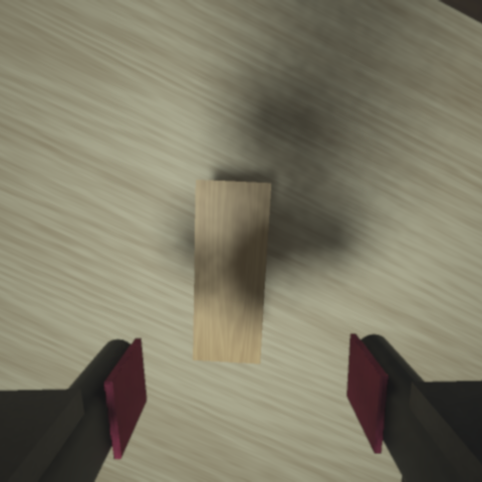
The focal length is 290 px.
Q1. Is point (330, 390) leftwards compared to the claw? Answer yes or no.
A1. No.

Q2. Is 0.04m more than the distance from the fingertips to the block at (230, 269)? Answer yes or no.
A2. No.

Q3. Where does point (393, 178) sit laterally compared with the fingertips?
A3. Right by 0.113m.

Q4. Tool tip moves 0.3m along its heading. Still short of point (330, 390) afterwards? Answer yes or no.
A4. No.

